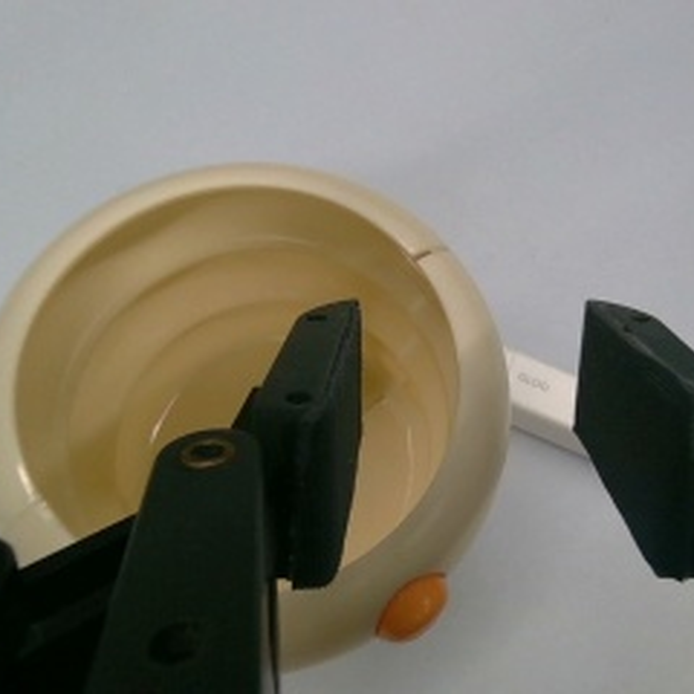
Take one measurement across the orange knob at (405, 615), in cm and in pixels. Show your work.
Physical size ≈ 1.4 cm
Edges: (384, 637), (443, 578)
Size in the image = √((443 - 384)² + (637 - 578)²) = 83 px
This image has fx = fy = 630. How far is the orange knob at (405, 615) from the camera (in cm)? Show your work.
Distance from the camera = focal length · physical size / size in the image = 630 · 1.4 / 83 = 10.6 cm
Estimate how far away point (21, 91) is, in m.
0.238
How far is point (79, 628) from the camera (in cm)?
6.2
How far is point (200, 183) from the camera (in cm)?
12.6
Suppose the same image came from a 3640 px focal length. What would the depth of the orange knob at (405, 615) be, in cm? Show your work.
Distance from the camera = focal length · physical size / size in the image = 3640 · 1.4 / 83 = 61.4 cm
